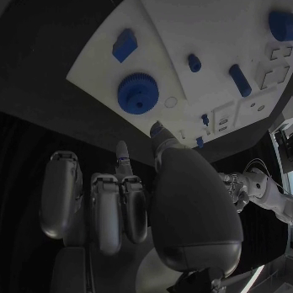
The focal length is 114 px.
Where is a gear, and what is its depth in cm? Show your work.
Pixel: (138, 93)
Endpoints: (138, 72), (138, 114)
Apparent size = 114 - 72 = 42 px
Physical size ~ 5.0 cm
Distance from the camera = focal length * physical size / apparent size = 114 * 5.0 / 42 = 13.6 cm
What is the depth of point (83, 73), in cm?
11.3
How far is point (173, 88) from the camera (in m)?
0.16
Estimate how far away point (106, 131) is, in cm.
23.7
